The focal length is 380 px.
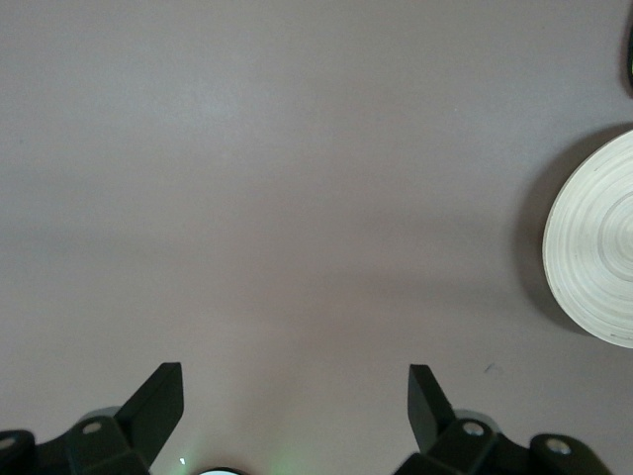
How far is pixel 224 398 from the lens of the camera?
611mm

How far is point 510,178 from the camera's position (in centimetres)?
51.6

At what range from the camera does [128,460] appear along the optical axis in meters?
0.09

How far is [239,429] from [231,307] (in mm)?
214

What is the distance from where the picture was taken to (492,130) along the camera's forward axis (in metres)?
0.50

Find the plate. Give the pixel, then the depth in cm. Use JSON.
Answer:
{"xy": [593, 247], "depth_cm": 50.2}

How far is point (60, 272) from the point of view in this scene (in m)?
0.58

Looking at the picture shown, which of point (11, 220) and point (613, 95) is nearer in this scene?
point (613, 95)

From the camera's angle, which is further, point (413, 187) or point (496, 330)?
point (496, 330)

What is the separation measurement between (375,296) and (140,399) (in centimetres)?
46.3

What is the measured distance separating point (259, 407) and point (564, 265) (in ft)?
1.62

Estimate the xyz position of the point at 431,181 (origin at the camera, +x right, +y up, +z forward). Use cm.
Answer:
(15.3, 8.2, 52.2)

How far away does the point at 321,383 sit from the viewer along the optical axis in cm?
59.7

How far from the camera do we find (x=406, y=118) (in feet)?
1.66

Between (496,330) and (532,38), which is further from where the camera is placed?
(496,330)

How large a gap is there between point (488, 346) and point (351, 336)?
0.20m

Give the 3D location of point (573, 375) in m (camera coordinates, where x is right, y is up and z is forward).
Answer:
(0.383, -0.202, 0.573)

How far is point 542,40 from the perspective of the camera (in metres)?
0.48
